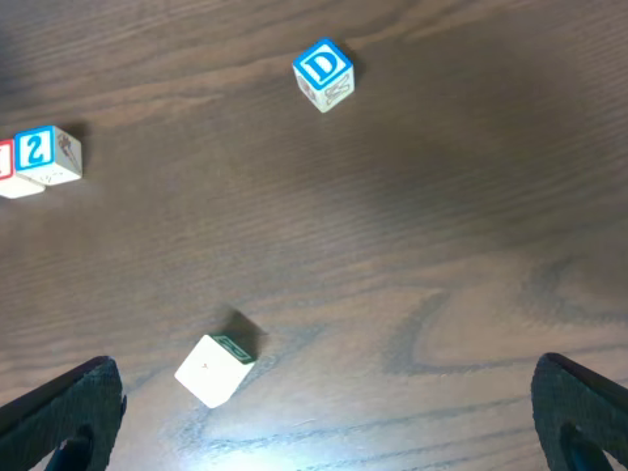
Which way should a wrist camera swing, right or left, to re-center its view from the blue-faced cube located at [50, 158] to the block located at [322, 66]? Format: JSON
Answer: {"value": "right"}
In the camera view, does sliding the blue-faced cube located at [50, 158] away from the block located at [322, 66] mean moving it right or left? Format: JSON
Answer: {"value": "left"}
